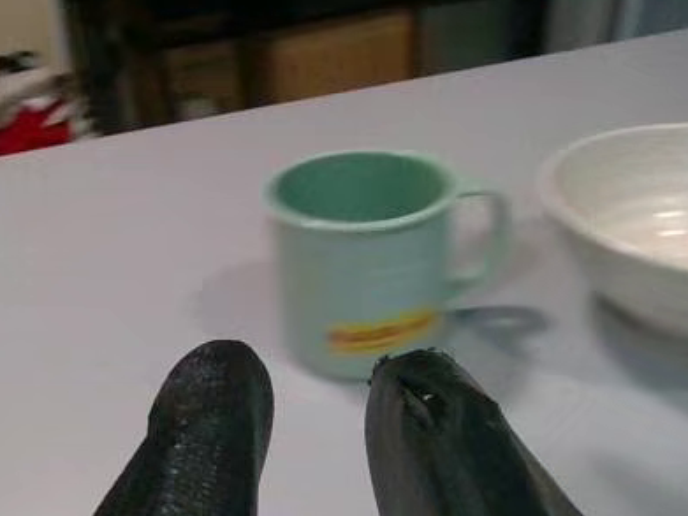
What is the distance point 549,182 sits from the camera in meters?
0.34

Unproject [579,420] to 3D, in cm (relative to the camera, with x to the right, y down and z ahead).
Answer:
(9.6, 6.7, 30.1)

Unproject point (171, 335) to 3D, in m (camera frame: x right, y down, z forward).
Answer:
(-0.088, 0.040, 0.358)

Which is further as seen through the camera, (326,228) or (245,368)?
(326,228)

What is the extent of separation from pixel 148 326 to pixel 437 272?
0.15 m

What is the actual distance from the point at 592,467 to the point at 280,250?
0.492 feet

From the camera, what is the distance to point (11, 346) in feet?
1.16

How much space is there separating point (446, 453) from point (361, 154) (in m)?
0.28

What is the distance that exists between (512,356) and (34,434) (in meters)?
0.22

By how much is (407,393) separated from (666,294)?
244 mm

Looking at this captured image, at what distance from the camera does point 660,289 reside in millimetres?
291

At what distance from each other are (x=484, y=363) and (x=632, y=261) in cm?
7.9

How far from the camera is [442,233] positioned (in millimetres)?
301

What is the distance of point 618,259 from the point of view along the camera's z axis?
295mm

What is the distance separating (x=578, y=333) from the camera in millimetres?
349

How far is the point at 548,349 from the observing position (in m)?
0.34

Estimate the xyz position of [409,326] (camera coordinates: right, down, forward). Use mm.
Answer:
(27, 30, 311)

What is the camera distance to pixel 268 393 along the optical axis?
0.310 ft

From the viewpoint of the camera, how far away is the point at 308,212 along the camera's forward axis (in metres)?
0.35
